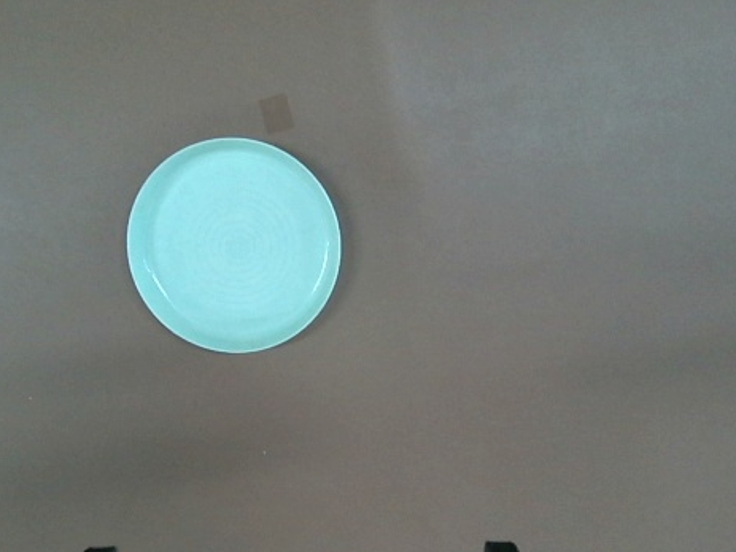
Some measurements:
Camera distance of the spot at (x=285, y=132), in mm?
539 millimetres.
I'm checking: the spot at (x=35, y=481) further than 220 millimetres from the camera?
Yes.
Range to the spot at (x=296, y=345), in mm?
555 millimetres.
